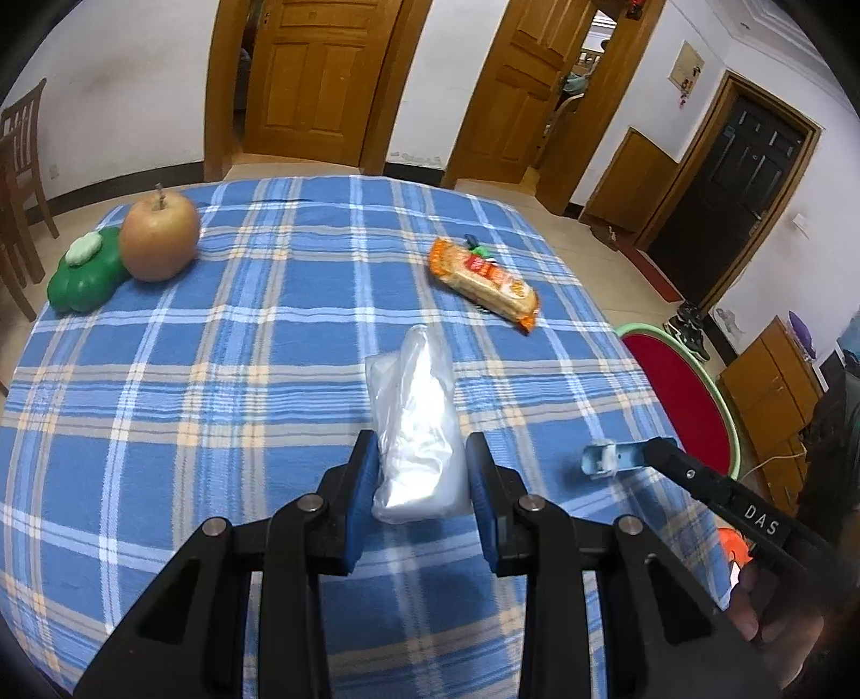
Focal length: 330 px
What's the depth of the apple @ (159, 234) in this frame in centimeters? Return JSON.
Answer: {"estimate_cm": 15.5}
Let me know the depth of the orange snack packet @ (467, 272). In centimeters, please. Return JSON.
Answer: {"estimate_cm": 24.5}
Not the pixel distance, the real one: how far is the apple @ (159, 234) from the orange snack packet @ (467, 272) in centimeters? Return JSON.
Answer: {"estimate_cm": 22.8}
Estimate the actual length of the orange snack packet @ (467, 272). In centimeters, please. Return JSON.
Answer: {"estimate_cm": 9.8}
